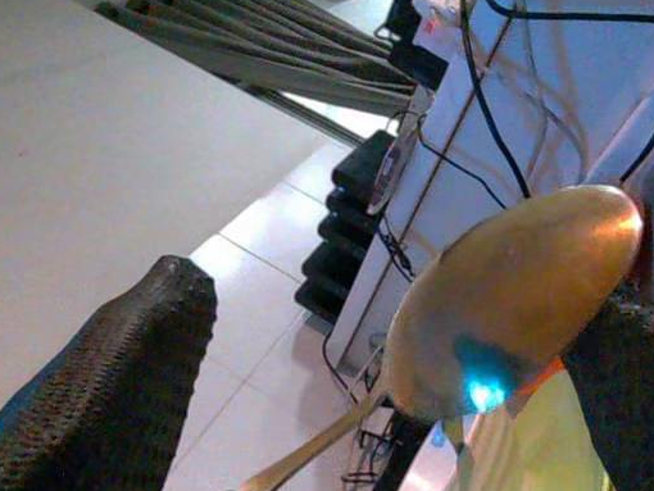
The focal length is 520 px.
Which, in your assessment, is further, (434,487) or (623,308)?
(434,487)

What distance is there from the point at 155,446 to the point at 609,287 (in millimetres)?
75

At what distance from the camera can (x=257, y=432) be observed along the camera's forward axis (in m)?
0.894

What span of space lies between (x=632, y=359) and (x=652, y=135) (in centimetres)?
53.5

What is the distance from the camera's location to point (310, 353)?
3.285 feet

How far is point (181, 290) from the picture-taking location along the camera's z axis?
3.35 inches

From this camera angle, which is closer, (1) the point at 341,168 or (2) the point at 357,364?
(1) the point at 341,168

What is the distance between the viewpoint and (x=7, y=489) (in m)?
0.056

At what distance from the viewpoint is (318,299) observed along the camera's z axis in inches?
38.50

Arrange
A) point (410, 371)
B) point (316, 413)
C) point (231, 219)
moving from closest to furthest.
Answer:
point (410, 371) → point (316, 413) → point (231, 219)

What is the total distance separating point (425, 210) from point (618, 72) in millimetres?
287

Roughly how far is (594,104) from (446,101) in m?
0.158

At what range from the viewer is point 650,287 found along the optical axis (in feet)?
1.182

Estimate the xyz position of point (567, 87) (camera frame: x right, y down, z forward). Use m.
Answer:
(0.259, -0.170, 0.537)

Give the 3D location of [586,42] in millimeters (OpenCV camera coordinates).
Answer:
(264, -206, 506)

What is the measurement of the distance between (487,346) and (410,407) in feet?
0.096

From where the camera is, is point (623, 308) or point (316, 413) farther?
point (316, 413)

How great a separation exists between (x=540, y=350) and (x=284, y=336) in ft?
3.122

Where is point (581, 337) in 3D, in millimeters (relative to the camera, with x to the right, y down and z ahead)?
(42, 15, 83)

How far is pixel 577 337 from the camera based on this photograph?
0.083 m

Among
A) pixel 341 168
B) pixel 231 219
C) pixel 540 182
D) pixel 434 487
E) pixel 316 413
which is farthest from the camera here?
pixel 231 219

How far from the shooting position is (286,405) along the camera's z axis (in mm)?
930

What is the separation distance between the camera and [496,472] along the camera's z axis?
0.331 m
